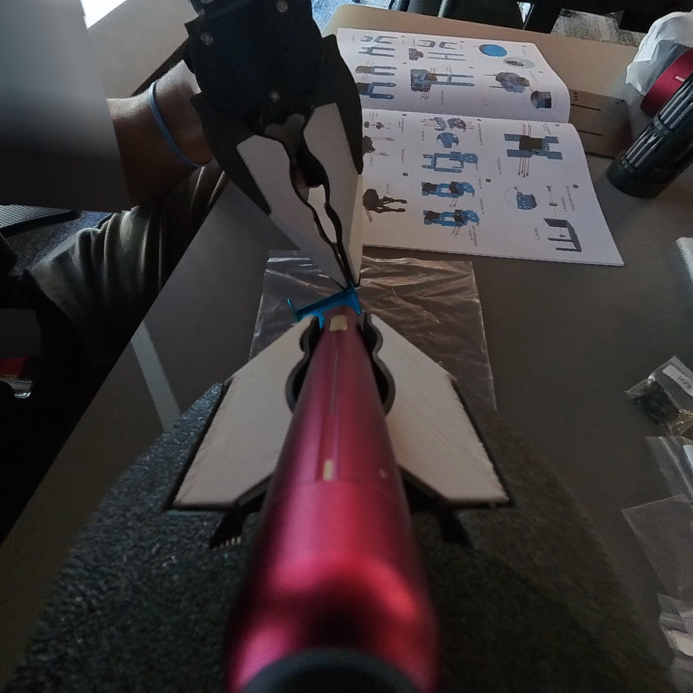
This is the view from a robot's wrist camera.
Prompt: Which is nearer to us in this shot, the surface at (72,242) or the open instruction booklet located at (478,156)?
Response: open instruction booklet located at (478,156)

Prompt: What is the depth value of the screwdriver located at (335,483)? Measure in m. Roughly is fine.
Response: 0.05

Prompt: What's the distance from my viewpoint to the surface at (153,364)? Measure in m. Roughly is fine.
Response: 0.22

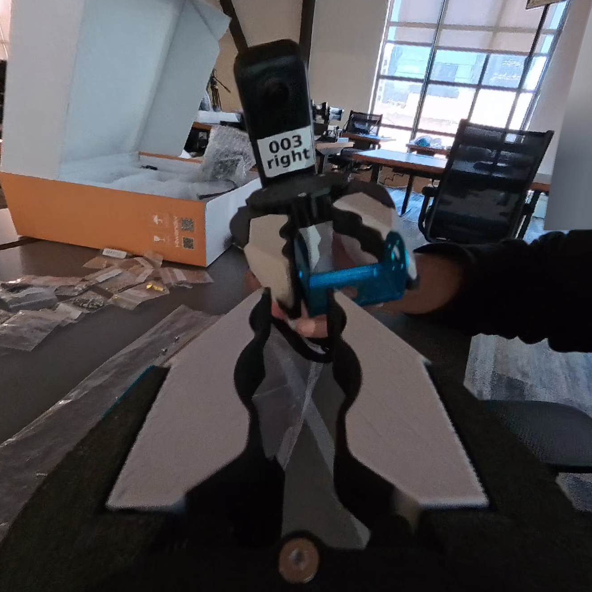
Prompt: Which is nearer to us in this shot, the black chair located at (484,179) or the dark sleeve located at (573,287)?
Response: dark sleeve

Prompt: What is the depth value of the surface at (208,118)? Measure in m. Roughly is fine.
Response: 3.17

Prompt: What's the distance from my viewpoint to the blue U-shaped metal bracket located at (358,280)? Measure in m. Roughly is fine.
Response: 0.16

